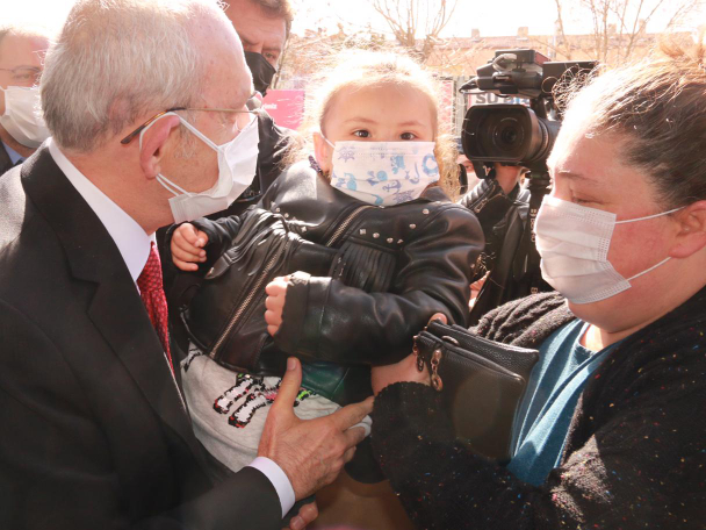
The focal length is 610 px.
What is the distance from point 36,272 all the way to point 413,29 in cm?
1868

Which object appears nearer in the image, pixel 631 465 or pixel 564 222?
pixel 631 465

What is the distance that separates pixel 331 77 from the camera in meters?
2.48

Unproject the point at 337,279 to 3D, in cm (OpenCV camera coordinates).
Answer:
(-5, 5, 194)

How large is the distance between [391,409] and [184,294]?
0.95 meters

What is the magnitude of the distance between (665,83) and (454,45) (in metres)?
22.6

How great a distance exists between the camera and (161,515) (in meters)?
1.52

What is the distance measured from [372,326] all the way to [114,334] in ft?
2.30

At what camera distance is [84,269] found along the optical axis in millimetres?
1490

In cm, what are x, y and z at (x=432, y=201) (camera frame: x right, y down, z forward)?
(28, -22, 218)

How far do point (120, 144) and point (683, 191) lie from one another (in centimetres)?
144

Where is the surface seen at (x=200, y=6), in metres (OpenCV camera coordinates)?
(-0.43, -0.73, 1.71)

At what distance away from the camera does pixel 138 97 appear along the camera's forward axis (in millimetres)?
1603

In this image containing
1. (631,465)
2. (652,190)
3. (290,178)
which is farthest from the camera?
(290,178)

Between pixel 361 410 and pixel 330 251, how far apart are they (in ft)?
1.71

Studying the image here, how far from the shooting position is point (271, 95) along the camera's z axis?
34.3ft

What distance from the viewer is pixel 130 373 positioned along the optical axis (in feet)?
4.89

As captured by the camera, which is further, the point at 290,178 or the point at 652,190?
the point at 290,178

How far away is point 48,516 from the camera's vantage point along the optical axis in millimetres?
1274

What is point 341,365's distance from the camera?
201 cm

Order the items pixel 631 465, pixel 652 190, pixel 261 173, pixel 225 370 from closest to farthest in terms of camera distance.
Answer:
pixel 631 465
pixel 652 190
pixel 225 370
pixel 261 173

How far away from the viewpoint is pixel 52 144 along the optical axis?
1679mm

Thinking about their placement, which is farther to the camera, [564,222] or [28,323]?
[564,222]
